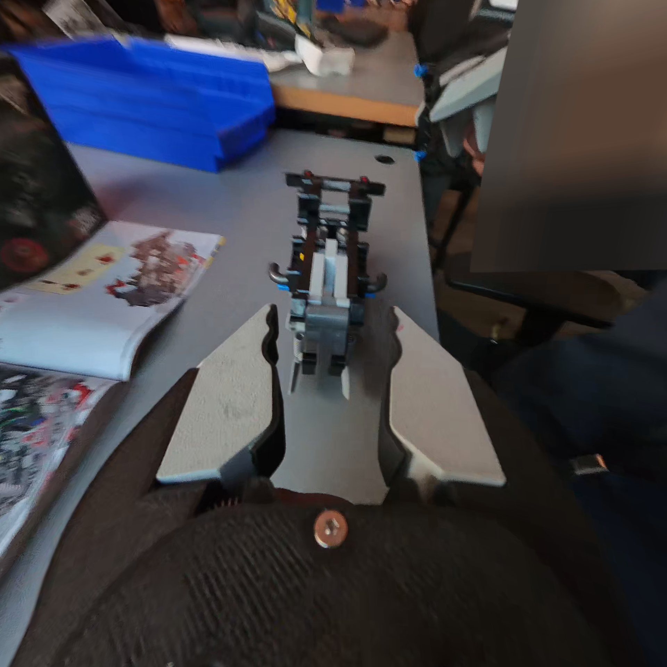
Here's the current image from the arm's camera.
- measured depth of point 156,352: 8.7 inches
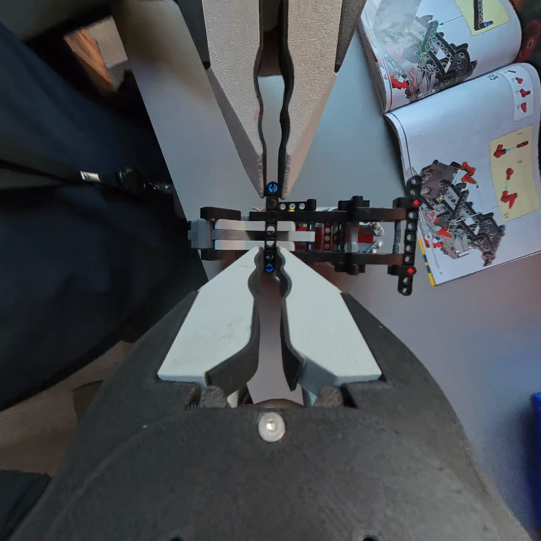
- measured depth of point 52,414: 42.2 inches
